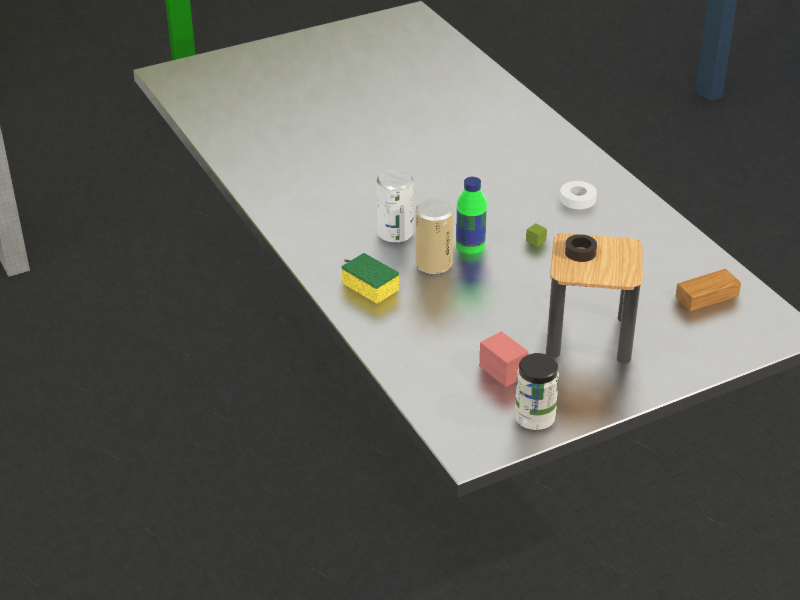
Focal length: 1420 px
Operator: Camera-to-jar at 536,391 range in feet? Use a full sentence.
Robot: Looking through the camera, the jar at 536,391 is about 7 feet away.
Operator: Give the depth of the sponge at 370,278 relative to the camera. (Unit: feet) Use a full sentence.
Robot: The distance from the camera to the sponge at 370,278 is 8 feet.
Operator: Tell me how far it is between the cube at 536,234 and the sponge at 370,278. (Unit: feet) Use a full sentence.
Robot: The Euclidean distance from the cube at 536,234 to the sponge at 370,278 measures 1 foot.
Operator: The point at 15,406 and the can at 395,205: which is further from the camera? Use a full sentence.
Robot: Out of the point at 15,406 and the can at 395,205, the one further from the camera is the point at 15,406.
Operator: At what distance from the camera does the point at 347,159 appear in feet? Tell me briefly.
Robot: The camera depth at the point at 347,159 is 9 feet.
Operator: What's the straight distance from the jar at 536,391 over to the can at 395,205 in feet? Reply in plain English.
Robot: Straight-line distance, the jar at 536,391 to the can at 395,205: 2 feet.
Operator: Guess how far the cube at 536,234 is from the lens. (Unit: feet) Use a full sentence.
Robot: In this image, the depth of the cube at 536,234 is roughly 8 feet.
